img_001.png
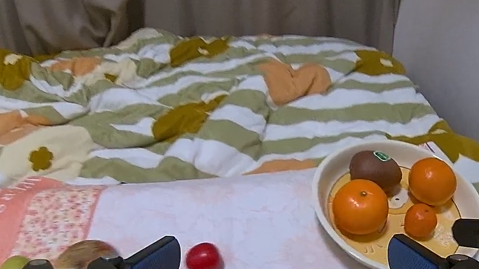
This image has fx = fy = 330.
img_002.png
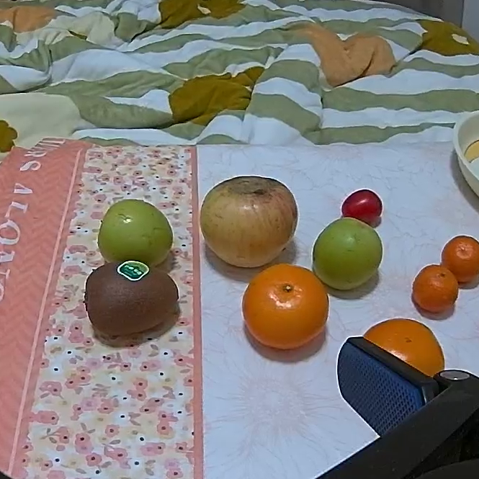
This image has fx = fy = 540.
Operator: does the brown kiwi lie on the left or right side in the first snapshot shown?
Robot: Right
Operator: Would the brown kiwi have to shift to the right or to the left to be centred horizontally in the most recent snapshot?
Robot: Right
